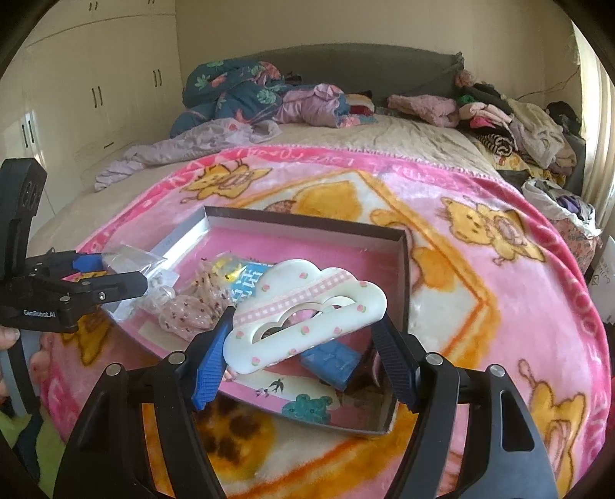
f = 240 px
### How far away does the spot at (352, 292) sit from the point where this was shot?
4.1 inches.

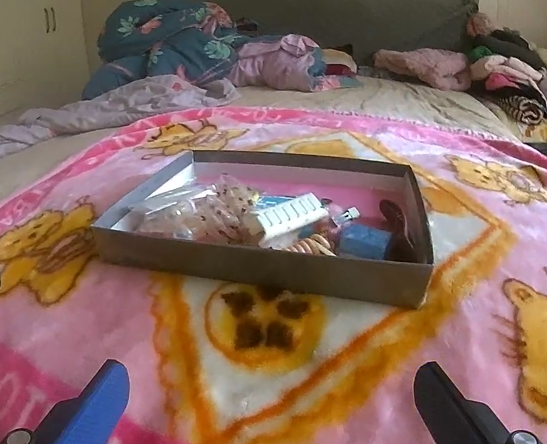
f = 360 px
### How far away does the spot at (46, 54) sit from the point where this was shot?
83.4 inches.

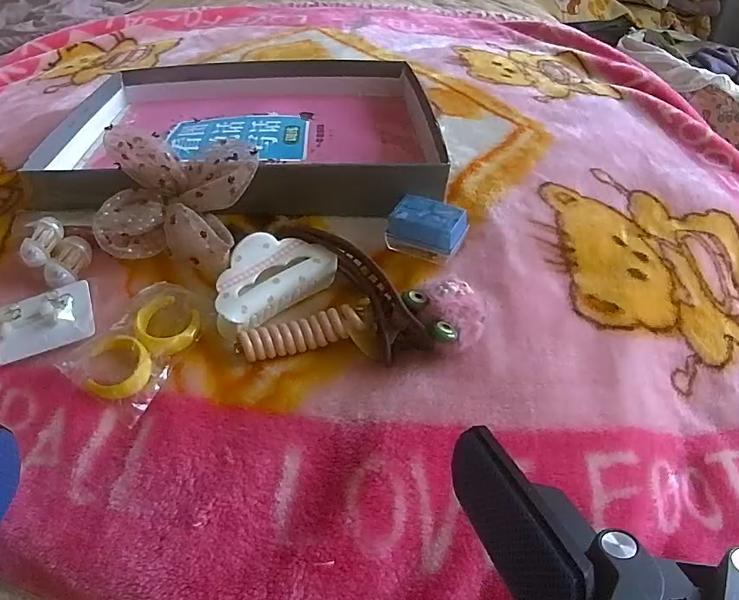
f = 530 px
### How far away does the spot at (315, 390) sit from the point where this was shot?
10.3 inches.

